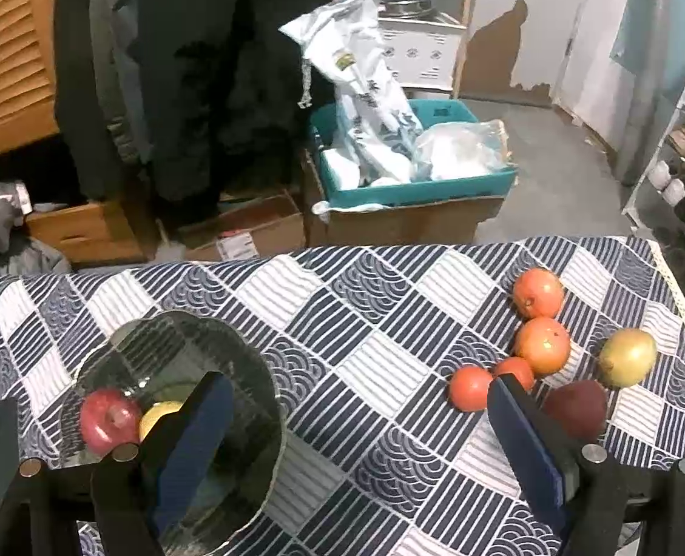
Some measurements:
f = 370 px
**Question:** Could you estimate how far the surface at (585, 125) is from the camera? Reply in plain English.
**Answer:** The surface at (585, 125) lies at roughly 149.5cm from the camera.

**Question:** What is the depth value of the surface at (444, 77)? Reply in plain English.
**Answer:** From the lens, the surface at (444, 77) is about 74.1cm away.

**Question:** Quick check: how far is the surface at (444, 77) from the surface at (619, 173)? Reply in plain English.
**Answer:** The vector from the surface at (444, 77) to the surface at (619, 173) has a length of 110.5cm.

